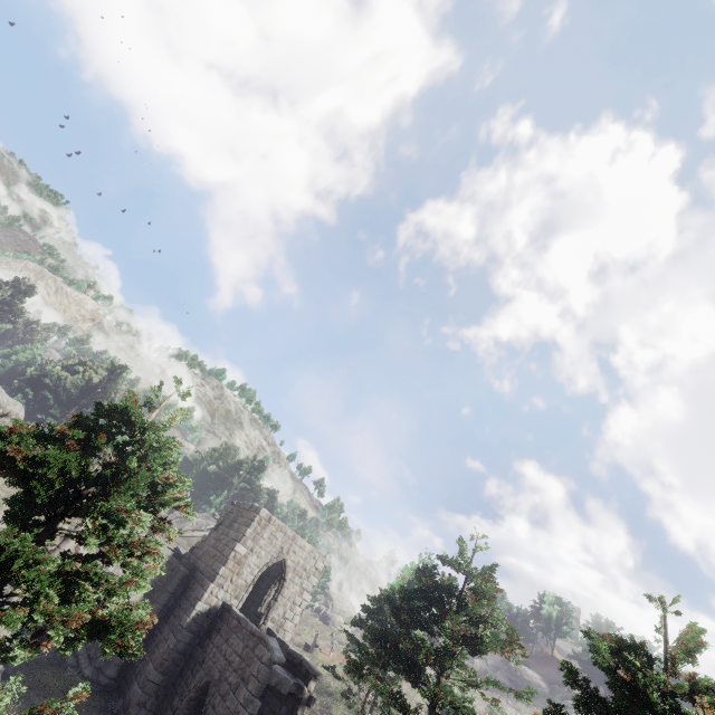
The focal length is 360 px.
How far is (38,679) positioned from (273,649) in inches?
417

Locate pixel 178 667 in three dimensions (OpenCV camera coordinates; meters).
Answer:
(-8.35, 14.43, 16.64)

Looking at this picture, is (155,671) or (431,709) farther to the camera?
(155,671)

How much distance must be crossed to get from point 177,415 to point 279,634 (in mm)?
16788

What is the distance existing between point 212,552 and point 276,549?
3.62 metres

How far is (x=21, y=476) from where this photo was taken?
7.30m

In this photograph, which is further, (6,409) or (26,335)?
(26,335)

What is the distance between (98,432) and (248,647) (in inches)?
486

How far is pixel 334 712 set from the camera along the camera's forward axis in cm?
2441

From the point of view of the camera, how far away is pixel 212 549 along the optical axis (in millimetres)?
20750

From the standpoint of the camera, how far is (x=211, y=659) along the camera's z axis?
15.9m

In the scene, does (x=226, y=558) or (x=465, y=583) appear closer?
(x=465, y=583)

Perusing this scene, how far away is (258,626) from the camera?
19297 mm

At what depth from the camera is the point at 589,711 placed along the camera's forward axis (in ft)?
20.2

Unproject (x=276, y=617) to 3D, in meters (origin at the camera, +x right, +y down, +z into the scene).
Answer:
(-4.50, 14.44, 19.88)

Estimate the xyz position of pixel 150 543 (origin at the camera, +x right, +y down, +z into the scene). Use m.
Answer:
(-4.89, 4.39, 8.43)

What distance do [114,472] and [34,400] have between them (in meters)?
41.3

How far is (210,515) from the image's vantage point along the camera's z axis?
32.6m

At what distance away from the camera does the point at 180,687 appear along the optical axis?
1584cm

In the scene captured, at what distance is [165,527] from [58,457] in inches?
119

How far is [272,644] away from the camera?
1431 cm

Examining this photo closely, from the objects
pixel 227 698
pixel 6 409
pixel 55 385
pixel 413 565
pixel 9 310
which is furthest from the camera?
pixel 9 310

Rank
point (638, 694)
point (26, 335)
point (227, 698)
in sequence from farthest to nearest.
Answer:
1. point (26, 335)
2. point (227, 698)
3. point (638, 694)
